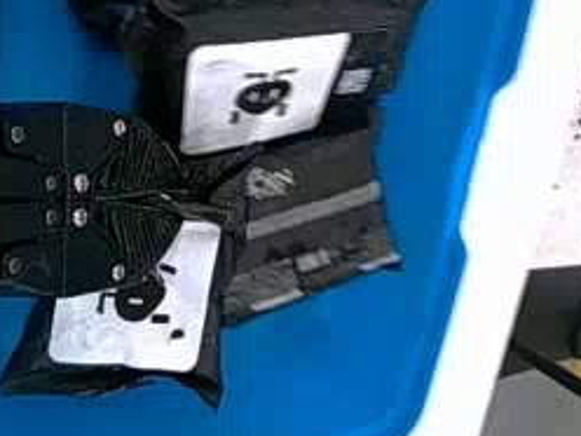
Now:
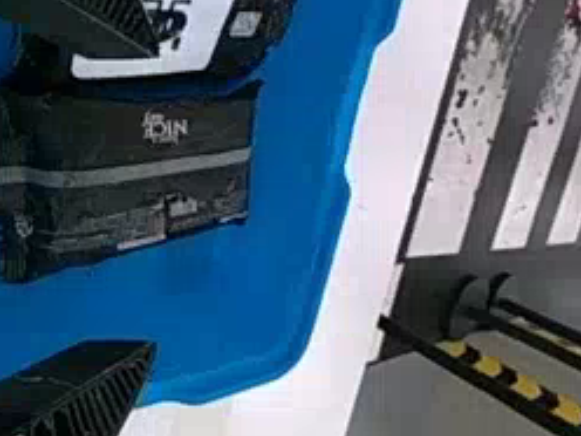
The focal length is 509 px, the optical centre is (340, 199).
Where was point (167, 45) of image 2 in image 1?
[273, 113]
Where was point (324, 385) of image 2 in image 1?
[441, 434]
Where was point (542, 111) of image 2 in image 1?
out of view
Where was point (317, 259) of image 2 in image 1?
[432, 324]
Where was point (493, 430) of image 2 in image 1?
out of view
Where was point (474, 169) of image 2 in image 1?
out of view
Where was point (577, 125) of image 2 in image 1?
out of view
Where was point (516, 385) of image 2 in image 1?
out of view
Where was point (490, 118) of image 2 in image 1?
out of view
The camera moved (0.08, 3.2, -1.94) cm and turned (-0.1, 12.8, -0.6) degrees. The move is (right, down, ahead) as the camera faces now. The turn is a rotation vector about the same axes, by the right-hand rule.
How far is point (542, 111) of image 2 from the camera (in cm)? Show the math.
Same point in image 1: out of view, so can't triangulate
Estimated depth ≈ 242.5 cm
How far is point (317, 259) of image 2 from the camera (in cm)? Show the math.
Same point in image 1: (432, 324)
Lens distortion: small
Corrected for the turn = (432, 324) rotated by (0.1, -12.8, 0.6) degrees = (316, 322)
Shift in y = 322 − 259 = 63 px
Pixels from centre = 322 − 199 = 123 px
Depth = (focal length × move down − pixels from centre × move ahead) ÷ shift = (509 × 3.2 − 123 × (-1.94)) ÷ 63 = (1628.8 − (-238.62)) ÷ 63 = 1867.42 ÷ 63 = 29.6 cm
